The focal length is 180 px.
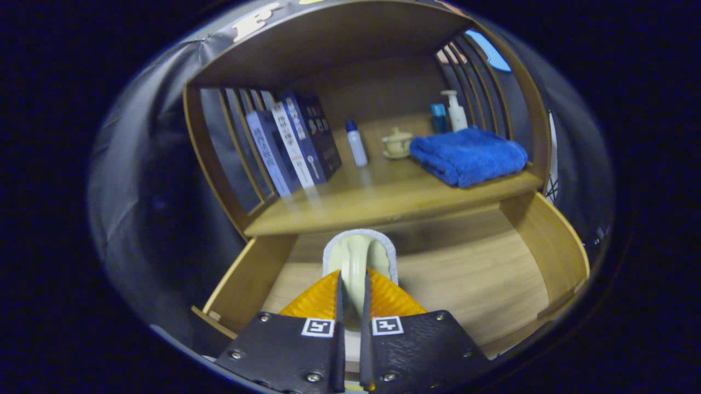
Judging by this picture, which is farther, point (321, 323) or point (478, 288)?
point (478, 288)

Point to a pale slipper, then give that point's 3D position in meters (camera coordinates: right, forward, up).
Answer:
(358, 257), at (0.004, 0.140, -0.049)

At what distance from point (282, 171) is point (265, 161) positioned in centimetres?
5.1

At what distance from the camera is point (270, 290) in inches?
11.26

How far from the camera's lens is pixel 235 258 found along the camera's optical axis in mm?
550

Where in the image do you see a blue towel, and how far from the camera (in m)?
[467, 156], 0.214 m

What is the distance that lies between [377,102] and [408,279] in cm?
50.1

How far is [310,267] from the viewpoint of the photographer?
13.05 inches

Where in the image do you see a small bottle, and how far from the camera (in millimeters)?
[356,143], 415 millimeters

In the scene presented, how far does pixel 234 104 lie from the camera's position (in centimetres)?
28.2

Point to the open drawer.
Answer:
(553, 241)

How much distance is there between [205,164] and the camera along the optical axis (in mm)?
213

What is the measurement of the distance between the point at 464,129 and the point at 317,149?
1.116 feet

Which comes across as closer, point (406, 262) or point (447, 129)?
point (406, 262)

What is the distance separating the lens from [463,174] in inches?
8.26

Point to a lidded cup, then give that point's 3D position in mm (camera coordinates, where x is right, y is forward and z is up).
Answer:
(397, 143), at (103, 393, 165)

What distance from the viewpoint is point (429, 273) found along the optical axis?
0.245m

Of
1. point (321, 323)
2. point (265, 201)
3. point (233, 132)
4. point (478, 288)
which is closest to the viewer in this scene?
point (321, 323)

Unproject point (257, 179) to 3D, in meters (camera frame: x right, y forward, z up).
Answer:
(-0.215, 0.357, 0.065)

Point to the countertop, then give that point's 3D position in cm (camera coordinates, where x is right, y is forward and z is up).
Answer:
(378,200), at (3.7, 27.2, 0.7)

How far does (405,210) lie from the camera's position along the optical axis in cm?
22.6

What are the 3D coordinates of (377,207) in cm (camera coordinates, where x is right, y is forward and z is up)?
(3.4, 25.5, -0.4)

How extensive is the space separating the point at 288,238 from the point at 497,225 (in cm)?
45.4
